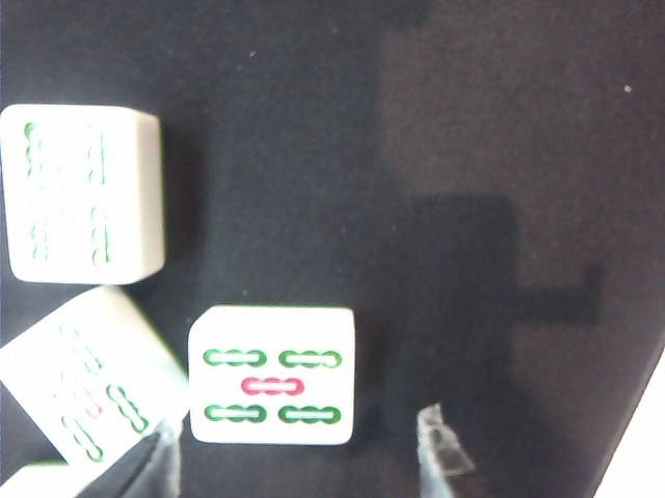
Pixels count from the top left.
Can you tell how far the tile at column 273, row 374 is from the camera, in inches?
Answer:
5.2 in
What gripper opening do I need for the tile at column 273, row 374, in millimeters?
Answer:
46 mm
